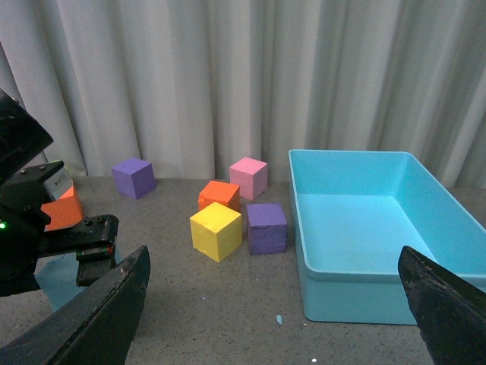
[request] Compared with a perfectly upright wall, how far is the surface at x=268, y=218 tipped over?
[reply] About 89°
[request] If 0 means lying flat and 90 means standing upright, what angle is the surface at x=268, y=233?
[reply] About 89°
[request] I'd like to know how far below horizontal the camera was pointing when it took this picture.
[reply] About 30°
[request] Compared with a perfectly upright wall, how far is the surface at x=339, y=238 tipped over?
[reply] About 90°
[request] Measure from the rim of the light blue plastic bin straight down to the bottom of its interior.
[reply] About 99 millimetres
